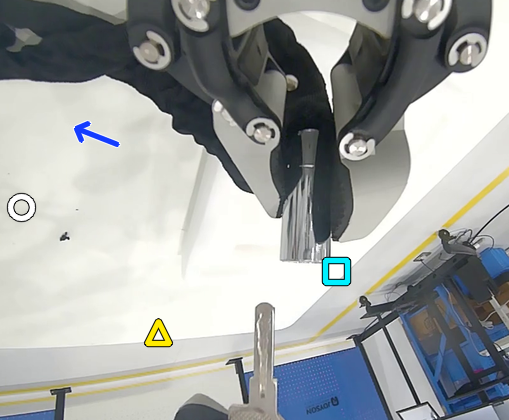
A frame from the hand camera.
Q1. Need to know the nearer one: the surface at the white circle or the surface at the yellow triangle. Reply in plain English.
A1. Between the surface at the yellow triangle and the surface at the white circle, the nearer to the camera turns out to be the surface at the white circle.

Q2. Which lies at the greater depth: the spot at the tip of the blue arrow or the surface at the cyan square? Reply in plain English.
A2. Between the spot at the tip of the blue arrow and the surface at the cyan square, the one lying at greater depth is the surface at the cyan square.

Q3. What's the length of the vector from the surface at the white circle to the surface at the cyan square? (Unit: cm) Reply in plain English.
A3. The Euclidean distance from the surface at the white circle to the surface at the cyan square measures 43.1 cm.

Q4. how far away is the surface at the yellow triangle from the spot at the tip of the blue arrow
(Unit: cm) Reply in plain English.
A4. A straight line from the spot at the tip of the blue arrow to the surface at the yellow triangle would be 43.9 cm long.

